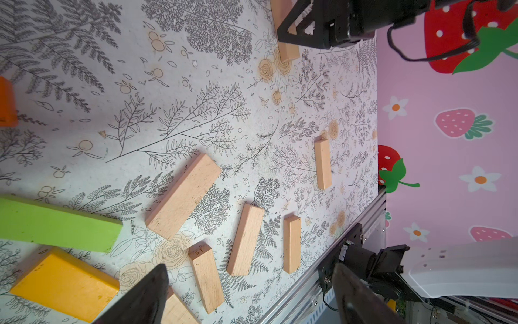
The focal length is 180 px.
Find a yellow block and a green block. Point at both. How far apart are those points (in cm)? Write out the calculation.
Yellow block: at (62, 284), depth ≈ 13.9 cm
Green block: at (89, 235), depth ≈ 14.7 cm
Difference across the image ≈ 3.5 cm
Depth difference = 14.7 - 13.9 = 0.8 cm
Total distance = √(difference across the image² + depth difference²) = √(3.5² + 0.8²) = 3.6 cm
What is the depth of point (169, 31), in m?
0.18
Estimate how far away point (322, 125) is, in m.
0.35
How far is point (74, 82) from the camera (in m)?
0.14
